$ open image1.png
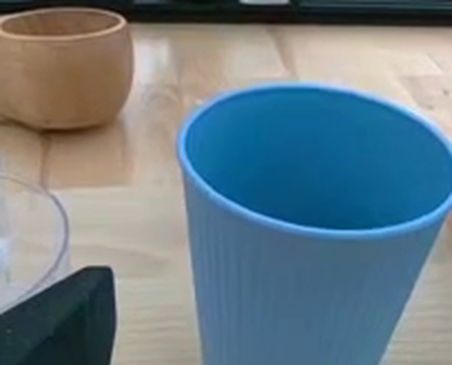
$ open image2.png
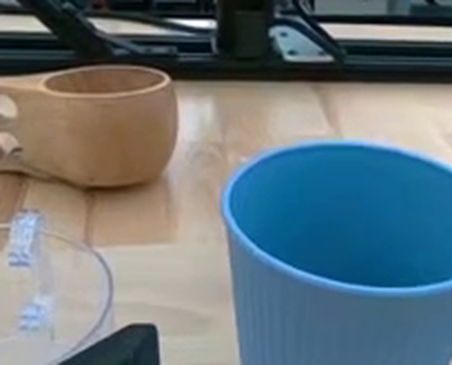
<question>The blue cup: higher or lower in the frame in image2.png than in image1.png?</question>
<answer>lower</answer>
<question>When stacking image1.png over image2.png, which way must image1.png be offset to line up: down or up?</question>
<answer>down</answer>
